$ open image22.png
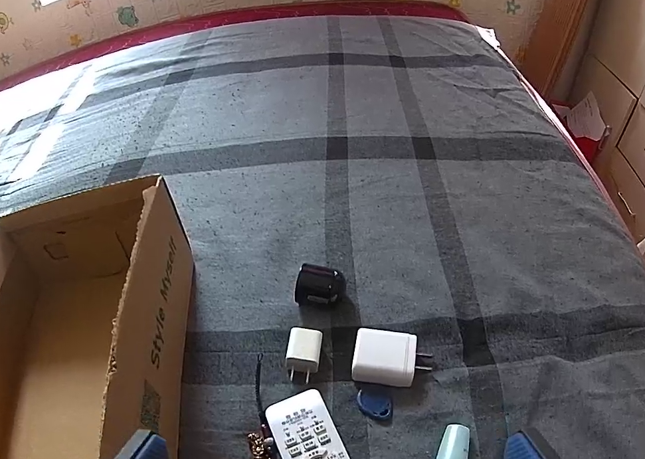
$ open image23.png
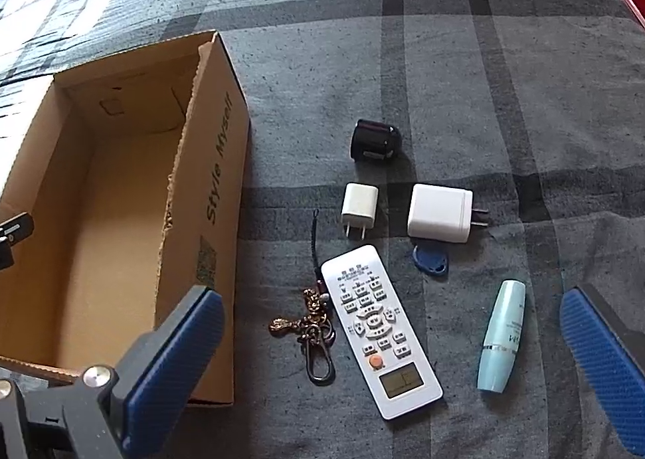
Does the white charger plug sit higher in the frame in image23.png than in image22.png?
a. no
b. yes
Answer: b
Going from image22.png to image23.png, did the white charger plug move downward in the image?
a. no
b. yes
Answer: a
